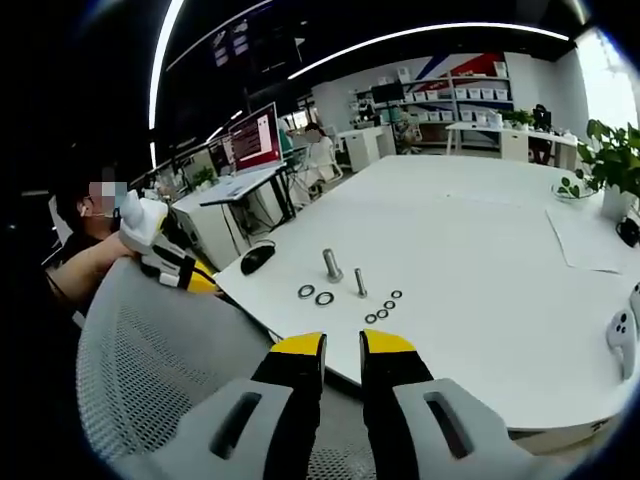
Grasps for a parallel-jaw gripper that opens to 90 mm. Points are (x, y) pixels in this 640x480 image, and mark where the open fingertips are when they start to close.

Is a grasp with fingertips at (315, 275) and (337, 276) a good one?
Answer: No

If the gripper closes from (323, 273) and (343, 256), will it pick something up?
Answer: Yes

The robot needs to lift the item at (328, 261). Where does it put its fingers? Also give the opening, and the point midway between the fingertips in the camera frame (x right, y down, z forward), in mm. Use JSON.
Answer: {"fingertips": [[319, 267], [342, 261]], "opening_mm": 45, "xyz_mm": [-3, 49, 394]}

